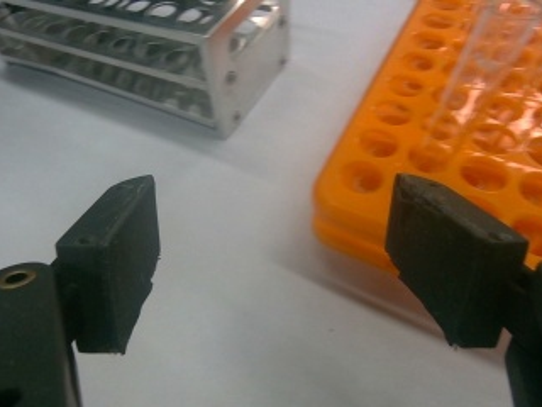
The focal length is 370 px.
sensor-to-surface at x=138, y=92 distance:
26.4 centimetres
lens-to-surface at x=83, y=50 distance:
25.2 centimetres
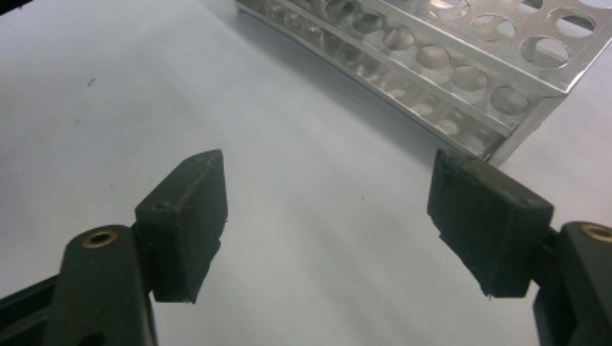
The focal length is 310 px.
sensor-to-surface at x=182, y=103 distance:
23.1 centimetres
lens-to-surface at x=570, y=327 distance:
6.1 centimetres
